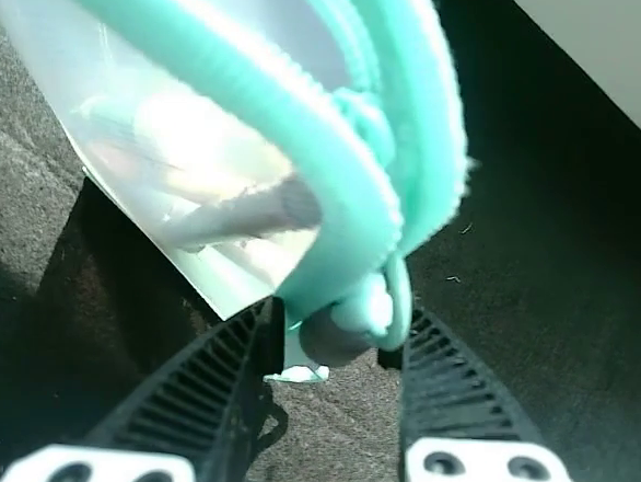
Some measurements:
> What distance separates point <139, 466> from the camera? Report lengths in cm.
7.3
> What distance separates point <196, 260> from the camera? Report lengths in cm.
24.0
> What distance separates point <344, 264> from the camera? Report lengths in cm.
10.5
> What distance separates point <469, 381> from the camera? Report lengths in cm.
9.7
> What distance separates point <154, 33> from the camera? Report lengths in cm.
7.2
> What distance separates point <504, 445> from the camera? Report lengths in cm.
8.0
> How far away does point <165, 250> sit from the point where this was shot? Report lengths in cm.
24.4
